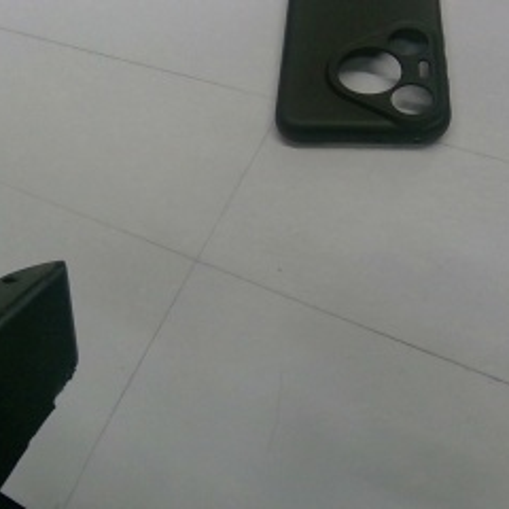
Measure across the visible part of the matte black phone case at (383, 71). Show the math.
Actual size ~ 7.5 cm
Opposite edges: (283, 71), (444, 71)
Size in pixels = 444 - 283 = 161 px
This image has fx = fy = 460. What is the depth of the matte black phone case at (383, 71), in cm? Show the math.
Distance from the camera = focal length * actual size / size in pixels = 460 * 7.5 / 161 = 21.4 cm
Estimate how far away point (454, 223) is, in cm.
18.8
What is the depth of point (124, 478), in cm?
16.4
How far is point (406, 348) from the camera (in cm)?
17.0
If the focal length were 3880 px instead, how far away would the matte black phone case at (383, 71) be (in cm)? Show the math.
Distance from the camera = focal length * actual size / size in pixels = 3880 * 7.5 / 161 = 180.7 cm
